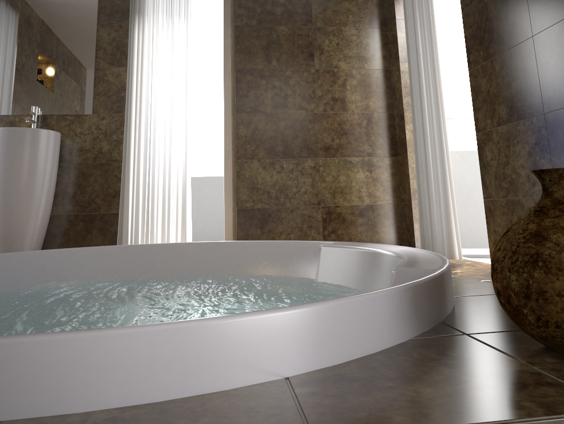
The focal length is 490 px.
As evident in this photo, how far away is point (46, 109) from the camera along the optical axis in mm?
3532

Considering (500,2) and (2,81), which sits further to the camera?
(2,81)

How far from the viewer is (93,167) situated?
11.8ft

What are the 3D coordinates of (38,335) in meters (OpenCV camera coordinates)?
(-0.29, 0.14, 0.63)

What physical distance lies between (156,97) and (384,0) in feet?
6.67

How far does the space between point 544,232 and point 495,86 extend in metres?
1.96

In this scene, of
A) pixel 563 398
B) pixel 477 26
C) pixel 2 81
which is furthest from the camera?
pixel 2 81

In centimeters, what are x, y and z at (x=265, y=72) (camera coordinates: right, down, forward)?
(-13, -108, 375)

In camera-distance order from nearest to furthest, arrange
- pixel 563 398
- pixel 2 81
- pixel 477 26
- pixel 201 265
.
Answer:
1. pixel 563 398
2. pixel 201 265
3. pixel 477 26
4. pixel 2 81

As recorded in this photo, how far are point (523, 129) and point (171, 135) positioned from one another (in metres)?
2.39

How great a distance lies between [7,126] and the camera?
138 inches

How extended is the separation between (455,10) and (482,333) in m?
3.30

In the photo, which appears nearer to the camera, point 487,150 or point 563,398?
point 563,398

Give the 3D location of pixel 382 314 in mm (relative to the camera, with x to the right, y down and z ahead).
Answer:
(161, 159, 848)

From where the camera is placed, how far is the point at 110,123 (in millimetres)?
3602

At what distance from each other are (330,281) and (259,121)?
2104 millimetres

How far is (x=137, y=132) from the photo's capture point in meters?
3.58

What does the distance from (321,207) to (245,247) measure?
1.60m

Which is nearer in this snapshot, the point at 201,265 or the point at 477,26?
the point at 201,265

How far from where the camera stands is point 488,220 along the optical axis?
105 inches

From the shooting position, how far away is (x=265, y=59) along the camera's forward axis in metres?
3.75

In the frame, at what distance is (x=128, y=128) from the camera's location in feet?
11.7

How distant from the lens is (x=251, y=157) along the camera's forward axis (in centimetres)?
374
